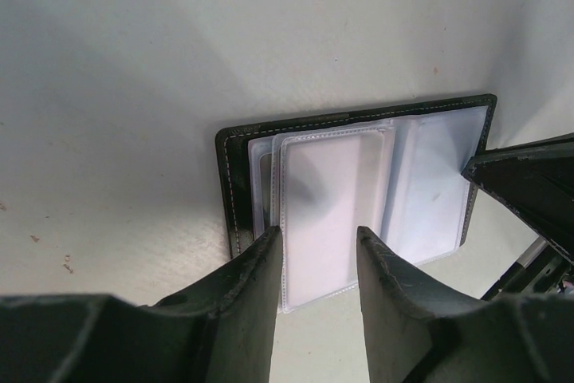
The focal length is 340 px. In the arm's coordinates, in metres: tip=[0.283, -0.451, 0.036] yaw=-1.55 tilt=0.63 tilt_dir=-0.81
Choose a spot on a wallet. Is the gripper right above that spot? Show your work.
Wallet: at (326, 175)
Spot straight below the gripper: (306, 221)
Error right in the picture ~ 0.010 m
Error up in the picture ~ 0.021 m
Picture right, in the arm's axes = (cos(yaw), sin(yaw)) = (cos(-1.55), sin(-1.55)) = (0.021, -1.000)
Picture up, in the arm's axes = (-sin(yaw), cos(yaw)) = (1.000, 0.021)
Move = error right * picture right + error up * picture up = 0.010 * (0.021, -1.000) + 0.021 * (1.000, 0.021) = (0.021, -0.010) m
Goal = tip + move = (0.283, -0.451) + (0.021, -0.010) = (0.304, -0.461) m
Distance to move = sqrt(0.021**2 + (-0.010)**2) = 0.023 m
Lined up (within 0.02 m)? 0.023 >= 0.02, so no
